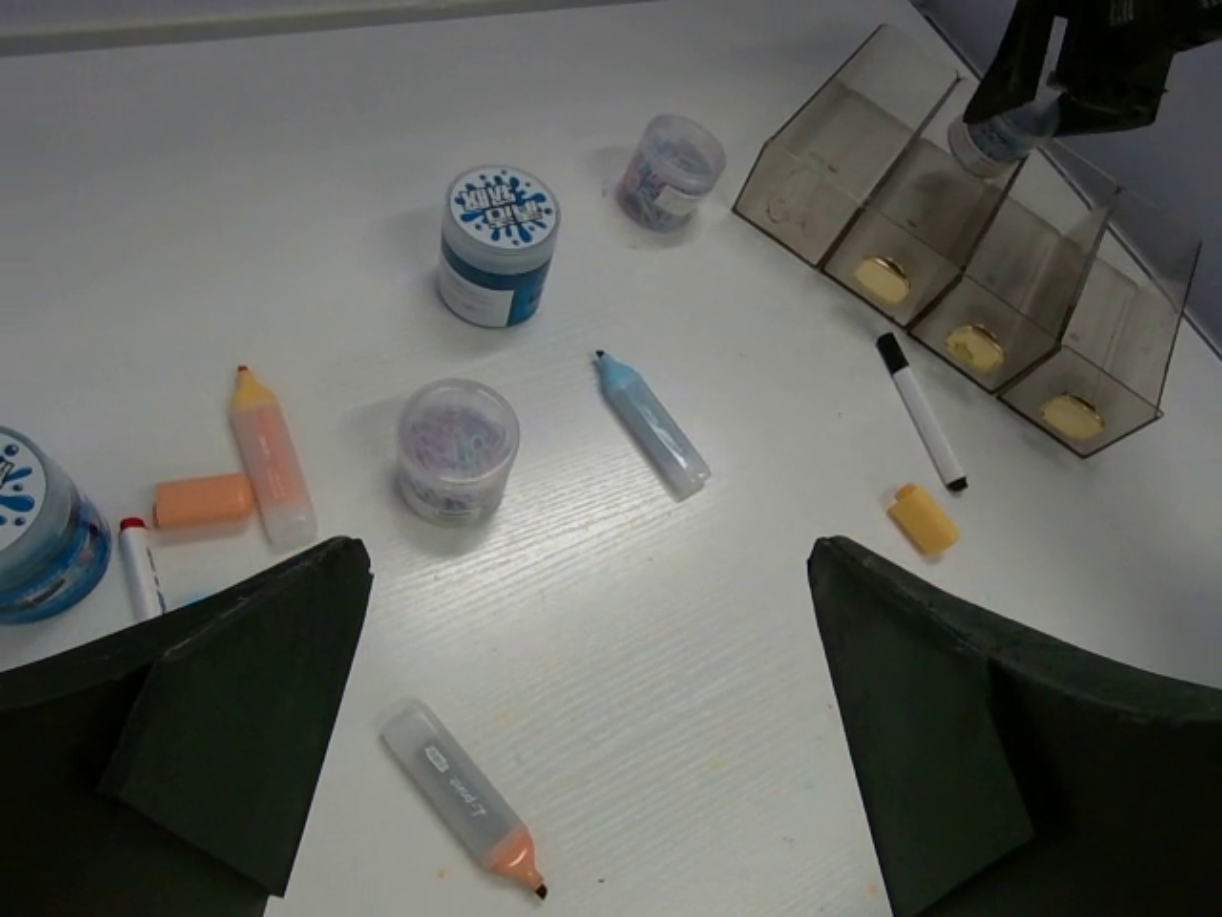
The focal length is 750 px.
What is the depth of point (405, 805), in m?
0.328
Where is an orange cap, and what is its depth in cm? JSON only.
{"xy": [201, 501], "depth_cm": 34.7}
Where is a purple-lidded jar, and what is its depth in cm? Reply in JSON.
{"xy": [669, 169], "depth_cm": 48.6}
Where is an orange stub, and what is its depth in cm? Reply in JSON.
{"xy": [925, 518], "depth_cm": 45.8}
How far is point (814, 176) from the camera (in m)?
0.502
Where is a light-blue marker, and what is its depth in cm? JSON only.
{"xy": [653, 426], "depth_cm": 44.0}
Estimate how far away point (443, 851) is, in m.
0.324
